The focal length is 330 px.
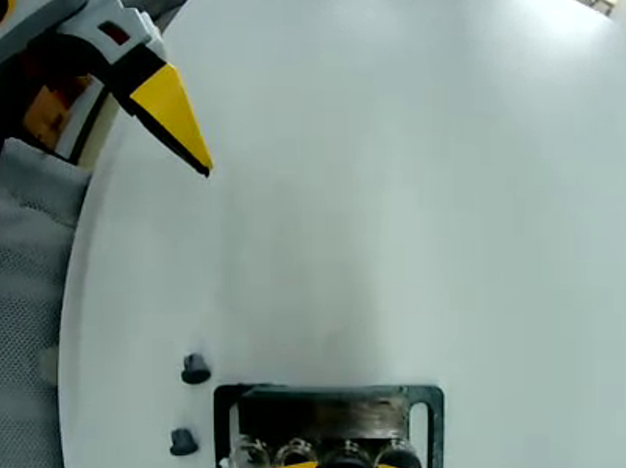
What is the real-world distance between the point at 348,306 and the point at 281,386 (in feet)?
0.21

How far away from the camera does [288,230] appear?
0.729ft

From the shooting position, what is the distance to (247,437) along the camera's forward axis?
13.2 centimetres

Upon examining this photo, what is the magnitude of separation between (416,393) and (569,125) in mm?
295

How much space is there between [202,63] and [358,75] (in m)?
0.17

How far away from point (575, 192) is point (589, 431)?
0.19 m

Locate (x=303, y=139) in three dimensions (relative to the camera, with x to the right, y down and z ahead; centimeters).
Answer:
(-0.8, -7.4, 25.3)

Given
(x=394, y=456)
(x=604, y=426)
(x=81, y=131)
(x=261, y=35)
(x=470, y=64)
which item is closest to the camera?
(x=394, y=456)

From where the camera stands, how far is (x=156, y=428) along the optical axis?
178 millimetres

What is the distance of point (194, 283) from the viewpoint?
8.46 inches

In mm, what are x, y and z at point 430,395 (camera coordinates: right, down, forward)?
(68, 92, 167)

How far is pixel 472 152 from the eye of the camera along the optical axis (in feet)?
0.77

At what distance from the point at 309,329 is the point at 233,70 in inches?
10.36

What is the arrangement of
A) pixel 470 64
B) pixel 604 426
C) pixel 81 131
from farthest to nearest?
pixel 81 131
pixel 470 64
pixel 604 426

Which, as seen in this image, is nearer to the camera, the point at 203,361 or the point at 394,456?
the point at 394,456

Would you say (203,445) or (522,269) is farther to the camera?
(522,269)

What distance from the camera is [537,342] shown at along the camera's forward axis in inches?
6.84

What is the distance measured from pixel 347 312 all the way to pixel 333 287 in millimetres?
18

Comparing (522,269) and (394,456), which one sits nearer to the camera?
(394,456)

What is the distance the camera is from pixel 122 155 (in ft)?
0.91

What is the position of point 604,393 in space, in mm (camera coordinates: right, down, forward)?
(214, 102, 150)

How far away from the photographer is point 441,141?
241 mm

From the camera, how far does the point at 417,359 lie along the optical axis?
0.590 ft
